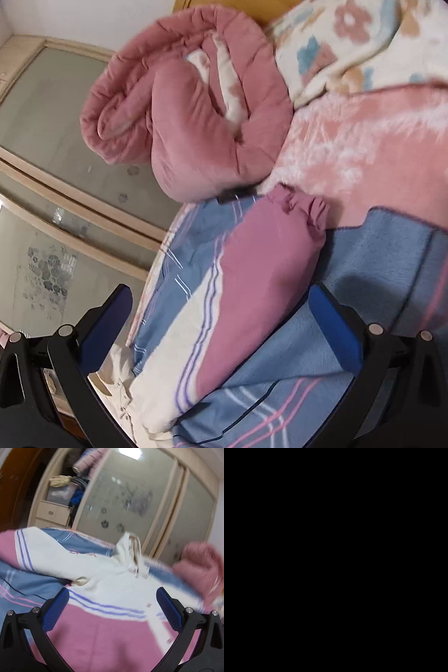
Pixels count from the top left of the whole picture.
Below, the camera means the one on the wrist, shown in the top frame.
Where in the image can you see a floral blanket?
(379, 45)

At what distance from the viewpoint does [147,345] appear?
51.8 centimetres

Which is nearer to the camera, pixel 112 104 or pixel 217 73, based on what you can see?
pixel 217 73

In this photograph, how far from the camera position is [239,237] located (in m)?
0.258

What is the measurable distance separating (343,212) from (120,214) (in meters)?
0.974

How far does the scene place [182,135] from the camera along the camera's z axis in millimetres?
363

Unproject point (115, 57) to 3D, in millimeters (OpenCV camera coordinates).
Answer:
(-303, -473, 401)

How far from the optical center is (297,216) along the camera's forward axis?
0.565ft

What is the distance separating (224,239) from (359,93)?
0.317 metres

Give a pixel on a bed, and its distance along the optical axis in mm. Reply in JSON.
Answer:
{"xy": [379, 261], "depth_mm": 105}

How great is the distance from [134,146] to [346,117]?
1.659ft

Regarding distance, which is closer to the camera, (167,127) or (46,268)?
(167,127)

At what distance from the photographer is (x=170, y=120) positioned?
0.373 meters

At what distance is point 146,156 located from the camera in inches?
22.81

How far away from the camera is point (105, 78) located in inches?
16.56

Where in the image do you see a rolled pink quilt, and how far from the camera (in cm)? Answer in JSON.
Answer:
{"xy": [189, 114], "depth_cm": 35.7}

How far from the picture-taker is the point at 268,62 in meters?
0.324

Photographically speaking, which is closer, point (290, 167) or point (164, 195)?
point (290, 167)

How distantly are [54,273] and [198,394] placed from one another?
1.046 m

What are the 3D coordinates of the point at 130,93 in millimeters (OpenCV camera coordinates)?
(-251, -353, 453)
